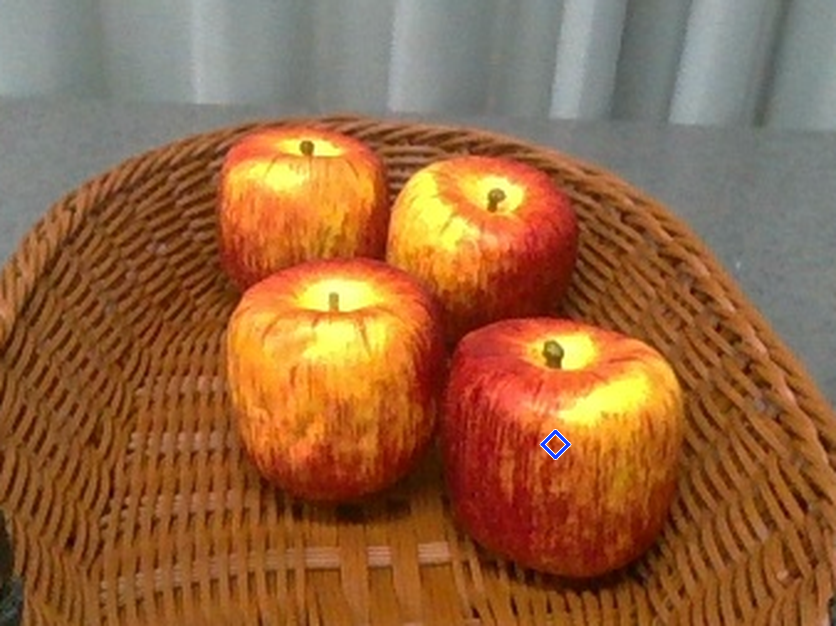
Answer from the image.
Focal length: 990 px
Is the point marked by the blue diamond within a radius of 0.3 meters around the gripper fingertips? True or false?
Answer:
True
